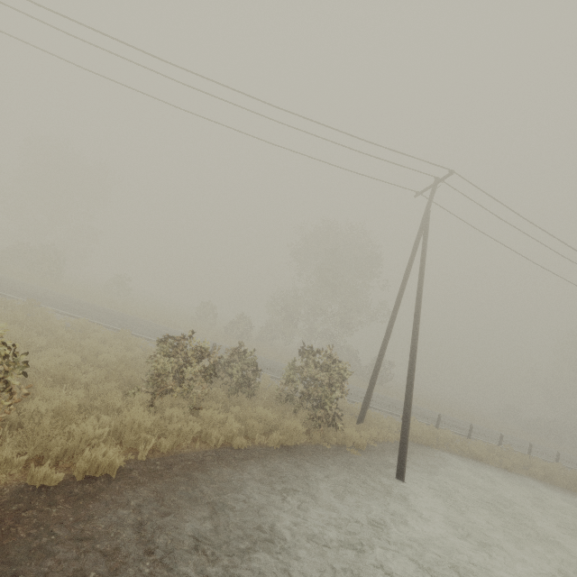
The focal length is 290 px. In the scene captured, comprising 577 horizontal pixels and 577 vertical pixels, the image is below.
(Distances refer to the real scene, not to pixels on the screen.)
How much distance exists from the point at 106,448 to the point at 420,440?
48.0ft

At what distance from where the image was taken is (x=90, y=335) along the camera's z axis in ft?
39.6

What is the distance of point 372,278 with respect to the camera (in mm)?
32625

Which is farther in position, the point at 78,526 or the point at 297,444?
the point at 297,444

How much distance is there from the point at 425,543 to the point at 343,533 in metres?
2.19

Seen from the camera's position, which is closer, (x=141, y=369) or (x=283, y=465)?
(x=283, y=465)

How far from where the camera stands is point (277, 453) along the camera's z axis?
8.13 meters

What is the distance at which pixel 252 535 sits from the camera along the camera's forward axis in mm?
4910

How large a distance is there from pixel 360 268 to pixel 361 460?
2799 centimetres

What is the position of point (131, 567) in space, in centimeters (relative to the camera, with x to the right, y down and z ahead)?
(-199, 353, 365)

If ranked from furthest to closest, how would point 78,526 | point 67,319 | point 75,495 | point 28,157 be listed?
point 28,157 > point 67,319 > point 75,495 > point 78,526

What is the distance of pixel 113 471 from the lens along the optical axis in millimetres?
5078

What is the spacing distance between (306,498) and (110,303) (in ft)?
76.7

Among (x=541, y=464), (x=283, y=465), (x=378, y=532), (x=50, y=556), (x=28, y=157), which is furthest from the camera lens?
(x=28, y=157)

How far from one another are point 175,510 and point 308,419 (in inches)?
250

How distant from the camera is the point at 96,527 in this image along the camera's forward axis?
401cm

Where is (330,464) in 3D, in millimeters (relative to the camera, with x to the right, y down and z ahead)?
(1260, 5298, 8672)

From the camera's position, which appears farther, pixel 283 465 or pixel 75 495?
pixel 283 465
